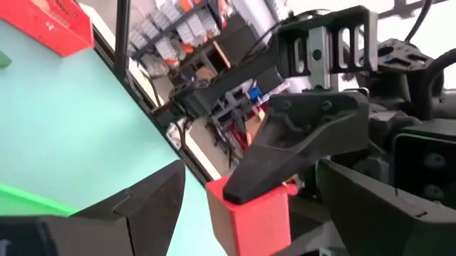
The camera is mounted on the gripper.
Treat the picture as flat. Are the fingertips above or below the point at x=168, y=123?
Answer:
Below.
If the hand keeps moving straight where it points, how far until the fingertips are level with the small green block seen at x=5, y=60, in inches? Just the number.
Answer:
7.8
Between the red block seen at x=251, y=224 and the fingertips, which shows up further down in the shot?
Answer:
The red block seen at x=251, y=224.
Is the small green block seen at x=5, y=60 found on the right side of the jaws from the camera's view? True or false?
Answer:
False.
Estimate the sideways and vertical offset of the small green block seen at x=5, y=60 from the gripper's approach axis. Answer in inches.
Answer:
11.3 to the left, 1.4 up
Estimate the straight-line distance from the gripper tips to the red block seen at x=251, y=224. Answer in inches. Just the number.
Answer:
1.0
